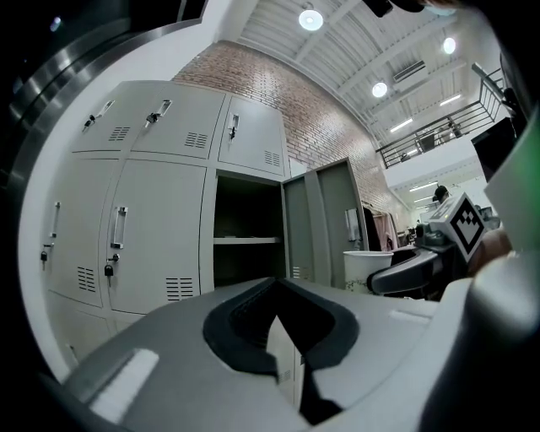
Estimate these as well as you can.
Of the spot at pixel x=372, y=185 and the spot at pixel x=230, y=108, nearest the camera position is the spot at pixel x=230, y=108.
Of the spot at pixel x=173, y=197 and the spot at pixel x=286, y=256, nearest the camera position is the spot at pixel x=173, y=197.
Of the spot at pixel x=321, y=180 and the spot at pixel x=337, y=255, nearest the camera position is the spot at pixel x=337, y=255.
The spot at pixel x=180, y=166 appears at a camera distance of 316 millimetres.
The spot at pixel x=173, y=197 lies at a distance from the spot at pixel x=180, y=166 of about 97 millimetres.
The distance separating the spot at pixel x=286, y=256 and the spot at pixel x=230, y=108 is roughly 653 millimetres.
